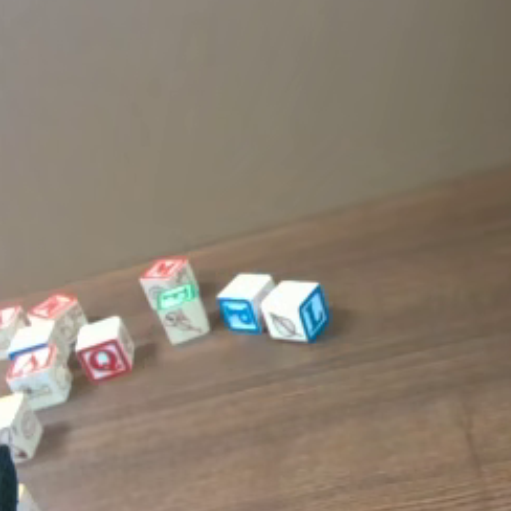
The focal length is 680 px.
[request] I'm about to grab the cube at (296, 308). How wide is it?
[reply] About 4.5 centimeters
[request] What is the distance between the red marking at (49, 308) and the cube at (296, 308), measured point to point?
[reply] About 21.3 centimeters
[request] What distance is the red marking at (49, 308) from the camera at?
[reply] About 52.5 centimeters
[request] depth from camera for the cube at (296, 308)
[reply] About 44.5 centimeters
